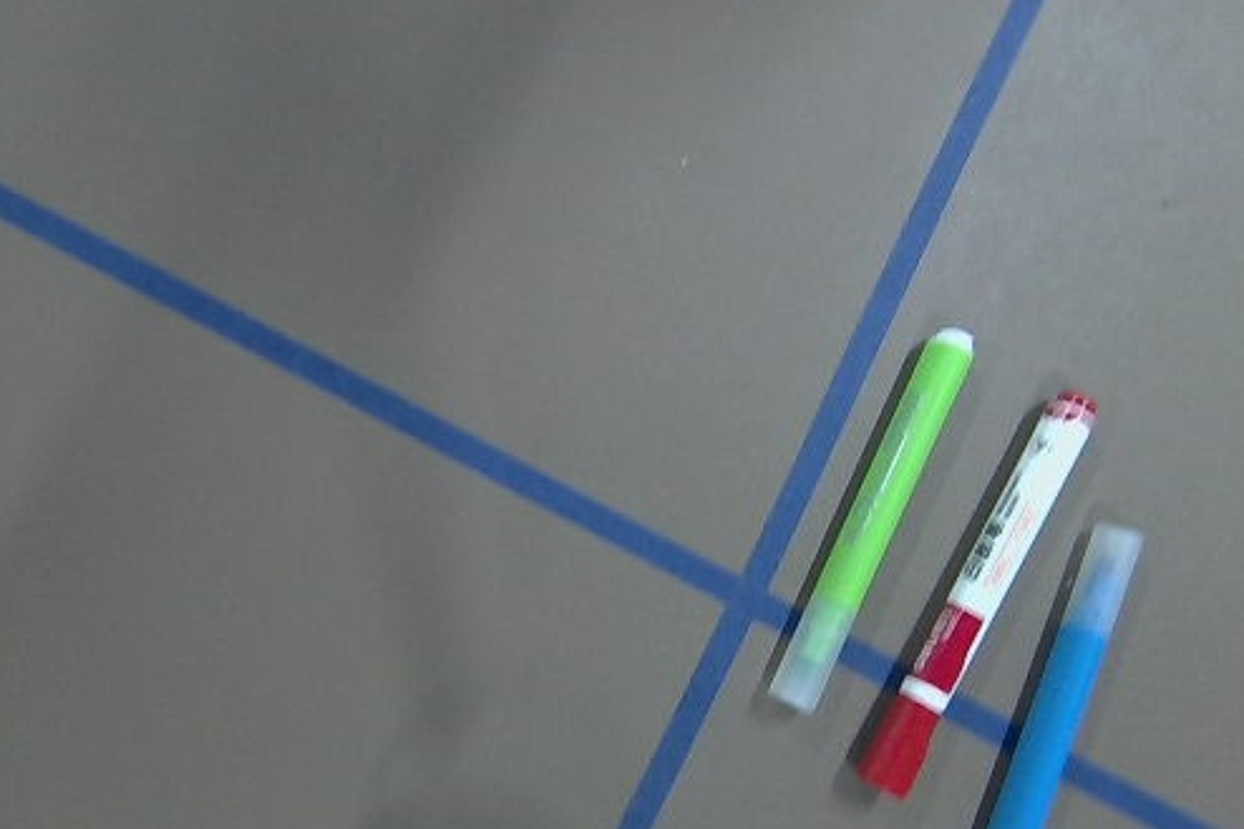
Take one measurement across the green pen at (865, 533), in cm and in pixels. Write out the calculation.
Physical size: about 13.5 cm
Edge pixels: (788, 705), (958, 331)
Size in pixels = sqrt((958 - 788)^2 + (705 - 331)^2) = 411 px
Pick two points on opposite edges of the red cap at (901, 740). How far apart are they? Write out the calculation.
Physical size: about 2.9 cm
Edge pixels: (879, 785), (920, 704)
Size in pixels = sqrt((920 - 879)^2 + (785 - 704)^2) = 91 px
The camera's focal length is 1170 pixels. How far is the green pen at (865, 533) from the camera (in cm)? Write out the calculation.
Depth = focal length * physical size / size in pixels = 1170 * 13.5 / 411 = 38.4 cm
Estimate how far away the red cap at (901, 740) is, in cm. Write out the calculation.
Depth = focal length * physical size / size in pixels = 1170 * 2.9 / 91 = 37.3 cm
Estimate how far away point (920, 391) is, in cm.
38.6
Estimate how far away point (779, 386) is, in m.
0.392
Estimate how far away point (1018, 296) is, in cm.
40.0
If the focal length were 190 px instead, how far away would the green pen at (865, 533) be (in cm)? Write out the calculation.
Depth = focal length * physical size / size in pixels = 190 * 13.5 / 411 = 6.2 cm
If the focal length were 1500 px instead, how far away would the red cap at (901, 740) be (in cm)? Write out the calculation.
Depth = focal length * physical size / size in pixels = 1500 * 2.9 / 91 = 47.8 cm
